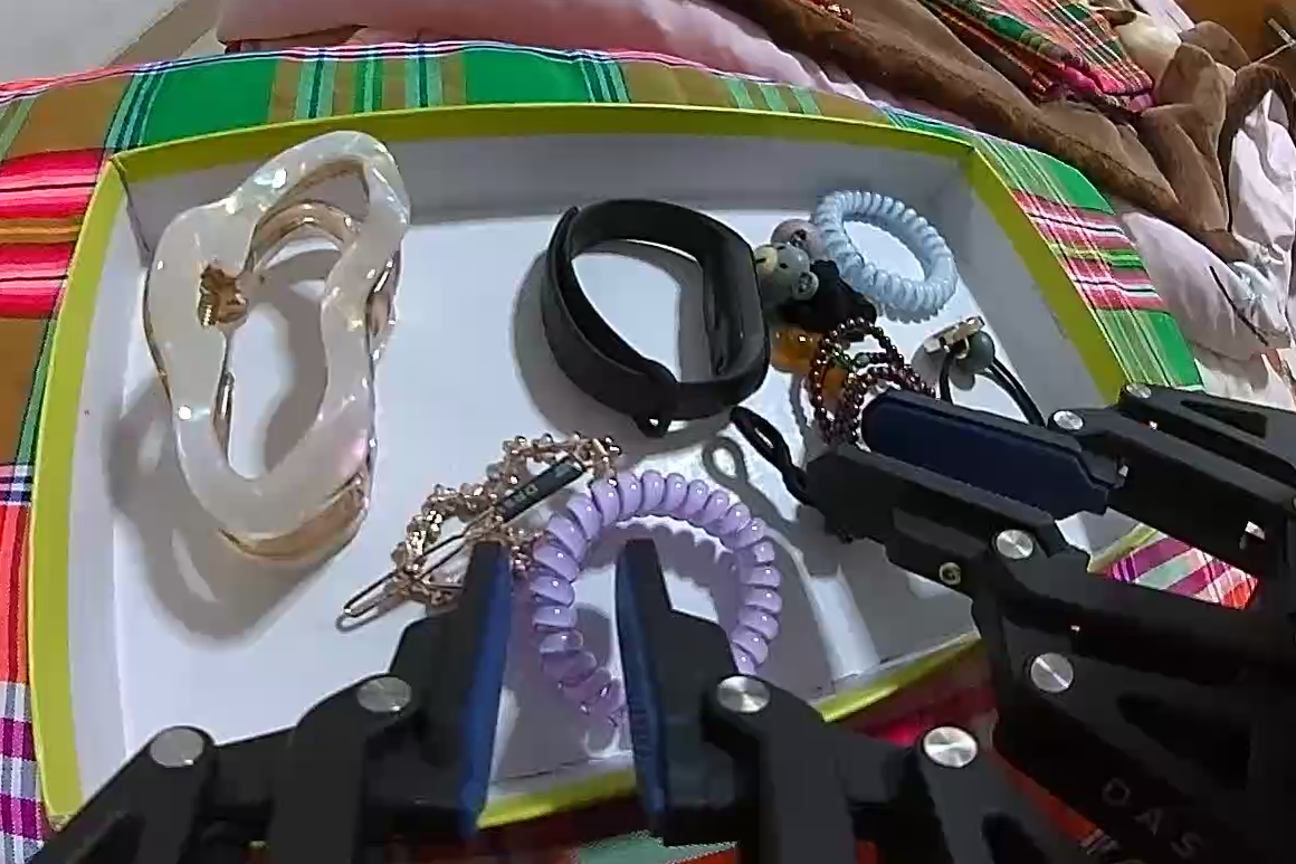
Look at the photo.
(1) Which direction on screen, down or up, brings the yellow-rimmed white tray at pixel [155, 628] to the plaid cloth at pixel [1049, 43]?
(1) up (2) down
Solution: (1)
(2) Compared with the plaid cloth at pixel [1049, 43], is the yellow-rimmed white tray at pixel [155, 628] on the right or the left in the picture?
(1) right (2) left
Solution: (2)
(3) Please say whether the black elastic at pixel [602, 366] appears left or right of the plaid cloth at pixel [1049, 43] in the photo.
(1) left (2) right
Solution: (1)
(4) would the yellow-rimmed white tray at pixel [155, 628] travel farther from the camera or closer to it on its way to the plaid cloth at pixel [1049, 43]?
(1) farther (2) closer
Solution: (1)
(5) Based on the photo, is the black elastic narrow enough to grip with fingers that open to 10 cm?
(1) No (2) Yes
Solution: (2)
